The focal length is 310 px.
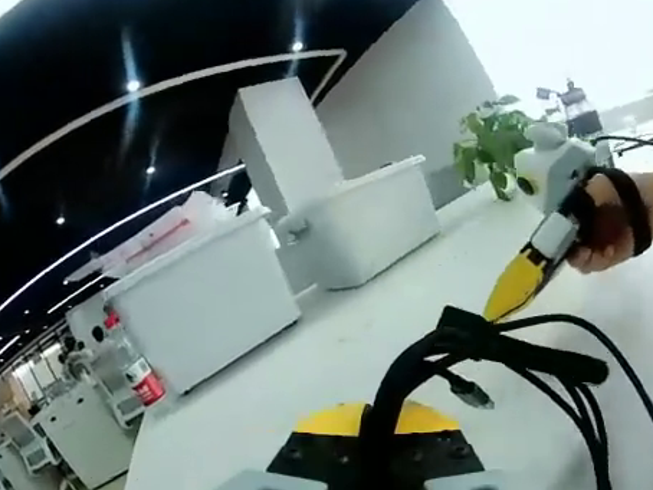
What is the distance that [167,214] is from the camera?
1.904 feet

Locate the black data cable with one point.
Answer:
(601, 453)

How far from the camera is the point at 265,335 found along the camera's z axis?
2.099 feet

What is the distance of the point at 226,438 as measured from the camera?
1.045 ft

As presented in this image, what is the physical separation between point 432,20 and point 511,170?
2408 mm

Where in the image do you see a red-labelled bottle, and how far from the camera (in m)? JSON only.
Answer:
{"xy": [137, 385], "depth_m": 0.477}

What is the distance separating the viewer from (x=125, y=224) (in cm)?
424.5

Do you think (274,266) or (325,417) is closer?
(325,417)

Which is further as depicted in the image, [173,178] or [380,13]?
[173,178]

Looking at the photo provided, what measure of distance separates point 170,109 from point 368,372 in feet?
11.369

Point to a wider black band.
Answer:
(541,359)

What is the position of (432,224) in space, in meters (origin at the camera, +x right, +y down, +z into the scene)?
(0.300, -0.059, 0.830)

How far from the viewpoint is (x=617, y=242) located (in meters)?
0.165

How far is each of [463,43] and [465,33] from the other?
0.102 meters

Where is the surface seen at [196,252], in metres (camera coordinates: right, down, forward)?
(-0.265, 0.013, 0.577)

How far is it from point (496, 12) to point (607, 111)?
1209 mm

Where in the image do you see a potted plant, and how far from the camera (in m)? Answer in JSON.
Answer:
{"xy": [488, 148], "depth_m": 0.785}

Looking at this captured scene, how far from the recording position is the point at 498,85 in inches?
78.14

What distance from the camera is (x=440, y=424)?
0.075 metres

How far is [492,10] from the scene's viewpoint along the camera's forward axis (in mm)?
1653

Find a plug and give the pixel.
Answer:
(475, 395)

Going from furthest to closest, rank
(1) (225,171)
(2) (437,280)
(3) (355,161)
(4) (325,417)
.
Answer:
(1) (225,171)
(3) (355,161)
(2) (437,280)
(4) (325,417)
